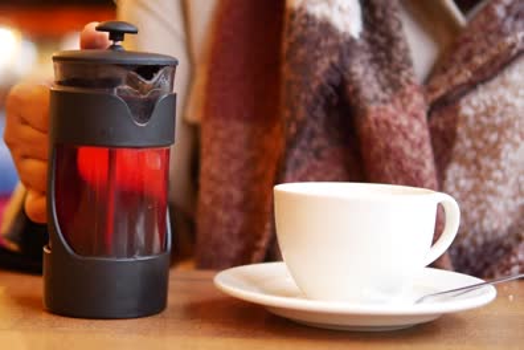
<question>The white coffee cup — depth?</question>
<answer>The camera sees the white coffee cup at a depth of 90.7 centimetres.</answer>
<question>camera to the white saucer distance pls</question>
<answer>The white saucer lies at roughly 89.3 centimetres from the camera.</answer>
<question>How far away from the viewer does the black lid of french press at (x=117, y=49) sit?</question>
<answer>From the lens, the black lid of french press at (x=117, y=49) is about 93.9 centimetres away.</answer>
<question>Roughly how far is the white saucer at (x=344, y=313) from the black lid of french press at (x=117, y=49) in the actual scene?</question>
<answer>The white saucer at (x=344, y=313) and the black lid of french press at (x=117, y=49) are 20.5 centimetres apart.</answer>
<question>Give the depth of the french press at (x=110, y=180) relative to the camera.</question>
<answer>The image puts the french press at (x=110, y=180) at a depth of 93.5 centimetres.</answer>
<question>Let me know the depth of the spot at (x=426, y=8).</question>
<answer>The range from the camera to the spot at (x=426, y=8) is 132.7 centimetres.</answer>
